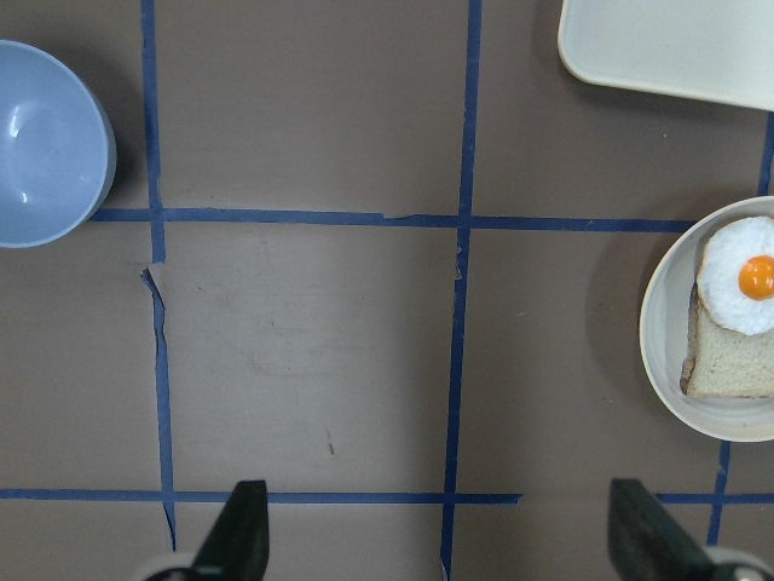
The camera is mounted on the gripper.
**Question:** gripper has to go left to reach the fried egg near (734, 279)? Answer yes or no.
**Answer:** No

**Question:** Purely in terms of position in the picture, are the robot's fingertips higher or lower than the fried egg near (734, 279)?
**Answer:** Lower

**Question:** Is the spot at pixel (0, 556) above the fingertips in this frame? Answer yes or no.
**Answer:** No

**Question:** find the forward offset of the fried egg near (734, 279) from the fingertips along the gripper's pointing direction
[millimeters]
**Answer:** Roughly 280 mm

